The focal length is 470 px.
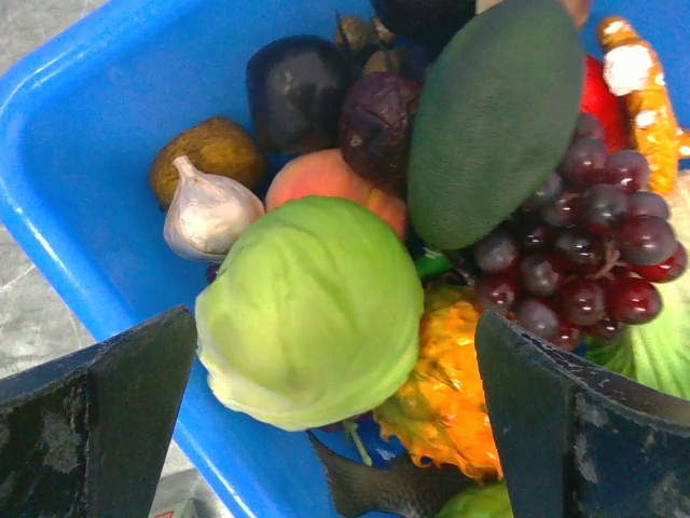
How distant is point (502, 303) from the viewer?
8.36 inches

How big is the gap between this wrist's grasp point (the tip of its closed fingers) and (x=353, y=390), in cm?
4.2

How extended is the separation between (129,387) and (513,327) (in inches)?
3.72

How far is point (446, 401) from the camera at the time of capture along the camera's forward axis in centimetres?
20.8

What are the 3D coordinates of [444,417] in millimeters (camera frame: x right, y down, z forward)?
(45, 71, 208)

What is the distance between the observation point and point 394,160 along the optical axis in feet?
0.675

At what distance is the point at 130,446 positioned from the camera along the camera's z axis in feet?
0.348

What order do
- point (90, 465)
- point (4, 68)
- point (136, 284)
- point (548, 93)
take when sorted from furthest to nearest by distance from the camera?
point (4, 68), point (136, 284), point (548, 93), point (90, 465)

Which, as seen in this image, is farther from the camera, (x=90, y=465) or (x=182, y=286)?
(x=182, y=286)

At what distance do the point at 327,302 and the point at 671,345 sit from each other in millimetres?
160

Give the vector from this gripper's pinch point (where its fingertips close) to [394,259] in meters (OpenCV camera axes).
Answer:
(0.023, -0.018, 0.031)

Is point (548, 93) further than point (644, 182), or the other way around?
point (644, 182)

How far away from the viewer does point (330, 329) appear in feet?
0.539

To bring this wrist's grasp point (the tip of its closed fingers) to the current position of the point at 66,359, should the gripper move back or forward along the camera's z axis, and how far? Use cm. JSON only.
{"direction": "back", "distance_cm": 5.1}

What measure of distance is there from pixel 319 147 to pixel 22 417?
191mm

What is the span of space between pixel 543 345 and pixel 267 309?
8.9cm

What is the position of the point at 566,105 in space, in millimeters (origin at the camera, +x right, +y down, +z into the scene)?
(81, -56, 167)

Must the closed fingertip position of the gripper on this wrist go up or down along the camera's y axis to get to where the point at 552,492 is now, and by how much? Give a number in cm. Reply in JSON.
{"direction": "down", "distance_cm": 2.7}

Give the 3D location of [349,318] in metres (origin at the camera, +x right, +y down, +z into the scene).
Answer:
(0.002, 0.021, 0.167)

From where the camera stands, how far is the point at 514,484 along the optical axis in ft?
0.364

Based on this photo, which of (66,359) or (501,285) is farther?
(501,285)

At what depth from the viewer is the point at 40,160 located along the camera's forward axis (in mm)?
185

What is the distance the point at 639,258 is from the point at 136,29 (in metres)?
0.216

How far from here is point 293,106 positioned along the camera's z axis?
0.228m

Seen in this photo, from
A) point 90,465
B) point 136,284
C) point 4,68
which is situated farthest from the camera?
point 4,68

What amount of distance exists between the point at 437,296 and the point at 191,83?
160 mm

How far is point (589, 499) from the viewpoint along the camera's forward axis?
76 mm
